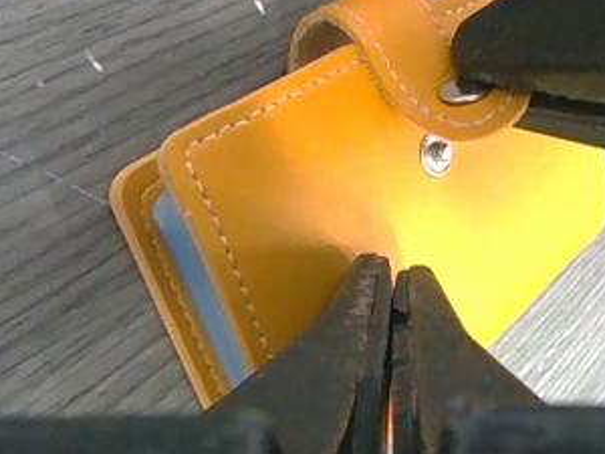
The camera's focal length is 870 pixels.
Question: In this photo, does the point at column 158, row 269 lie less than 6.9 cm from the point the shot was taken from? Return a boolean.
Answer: False

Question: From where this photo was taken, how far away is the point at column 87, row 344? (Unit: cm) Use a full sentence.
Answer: The point at column 87, row 344 has a depth from the camera of 14.2 cm.

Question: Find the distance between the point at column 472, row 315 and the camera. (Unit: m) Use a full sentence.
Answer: The camera is separated from the point at column 472, row 315 by 0.169 m.

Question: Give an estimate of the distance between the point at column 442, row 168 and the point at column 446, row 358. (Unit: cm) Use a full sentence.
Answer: Taking depth into account, the point at column 442, row 168 and the point at column 446, row 358 are 6.7 cm apart.

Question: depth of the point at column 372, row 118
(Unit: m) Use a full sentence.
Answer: Seen from the camera, the point at column 372, row 118 lies at a depth of 0.148 m.

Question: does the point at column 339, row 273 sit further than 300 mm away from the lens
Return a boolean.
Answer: False

